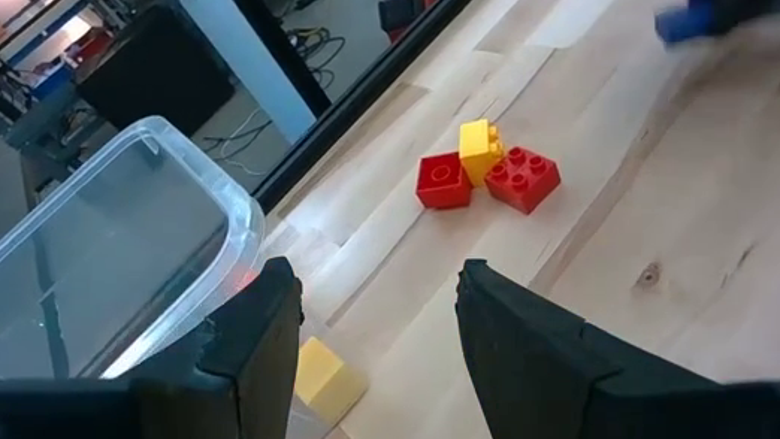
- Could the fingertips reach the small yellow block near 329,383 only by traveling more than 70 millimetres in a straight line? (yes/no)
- yes
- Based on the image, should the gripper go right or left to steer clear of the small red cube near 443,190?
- left
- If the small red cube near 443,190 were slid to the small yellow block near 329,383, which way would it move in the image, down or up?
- down
